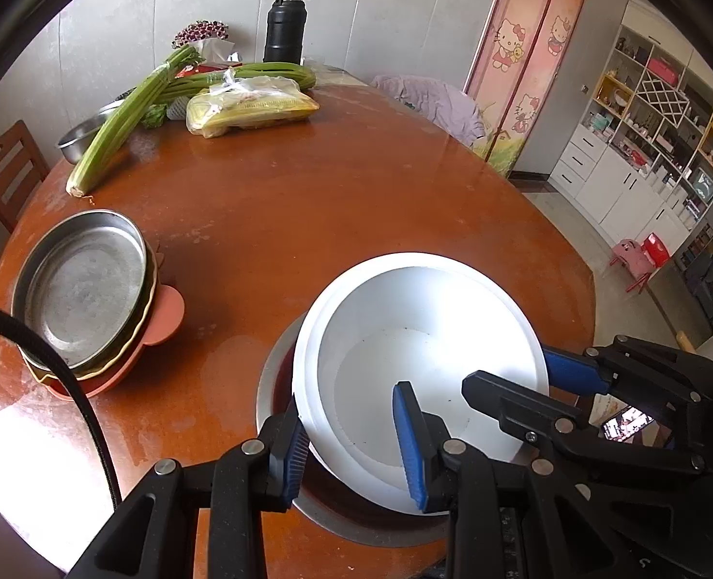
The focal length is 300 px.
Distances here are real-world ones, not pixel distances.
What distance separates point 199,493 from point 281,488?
2.4 cm

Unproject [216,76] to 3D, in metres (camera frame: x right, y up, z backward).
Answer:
(-0.278, 0.436, -0.435)

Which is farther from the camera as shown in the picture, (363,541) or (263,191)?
(263,191)

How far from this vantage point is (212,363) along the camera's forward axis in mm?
180

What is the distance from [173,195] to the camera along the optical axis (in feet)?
0.94

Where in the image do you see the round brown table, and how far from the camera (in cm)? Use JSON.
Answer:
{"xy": [360, 193], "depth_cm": 32.8}

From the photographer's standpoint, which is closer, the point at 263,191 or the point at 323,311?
the point at 323,311

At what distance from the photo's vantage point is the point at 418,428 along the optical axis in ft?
0.28

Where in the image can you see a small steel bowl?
[77,140]

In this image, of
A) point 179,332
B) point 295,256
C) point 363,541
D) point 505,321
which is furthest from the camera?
point 295,256

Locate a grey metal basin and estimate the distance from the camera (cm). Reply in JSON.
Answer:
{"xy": [273, 377], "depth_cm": 13.8}

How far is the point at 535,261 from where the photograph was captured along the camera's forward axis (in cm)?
31.3

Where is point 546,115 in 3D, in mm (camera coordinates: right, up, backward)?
(1528, 1460, -1754)

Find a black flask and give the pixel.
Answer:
[285,28]

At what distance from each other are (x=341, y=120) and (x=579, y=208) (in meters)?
2.96

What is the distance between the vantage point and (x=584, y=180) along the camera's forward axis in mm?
2151

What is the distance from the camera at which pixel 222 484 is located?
5.7 centimetres

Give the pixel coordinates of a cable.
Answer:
(70,387)

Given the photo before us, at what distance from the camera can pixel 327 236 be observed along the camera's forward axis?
273 millimetres

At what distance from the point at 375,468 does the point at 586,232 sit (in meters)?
3.04

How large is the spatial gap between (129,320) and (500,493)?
0.684 feet

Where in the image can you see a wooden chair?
(2, 169)

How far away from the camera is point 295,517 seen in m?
0.13
